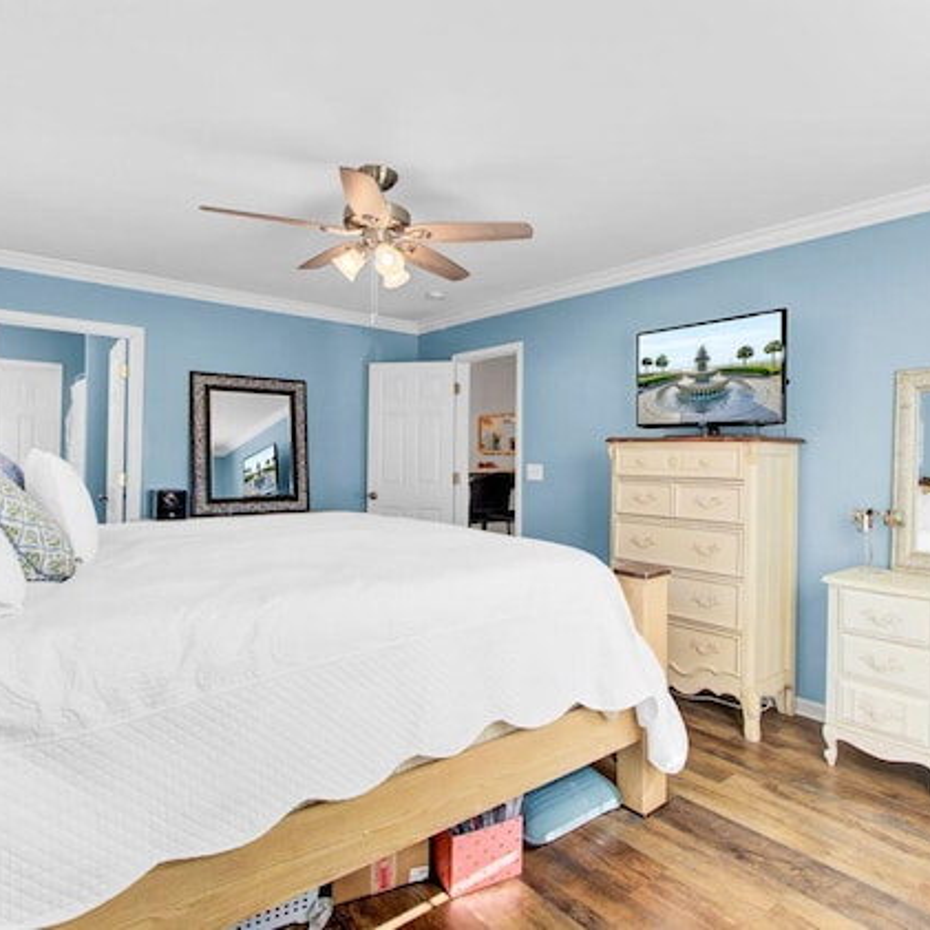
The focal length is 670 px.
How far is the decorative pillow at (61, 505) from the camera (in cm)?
195.3
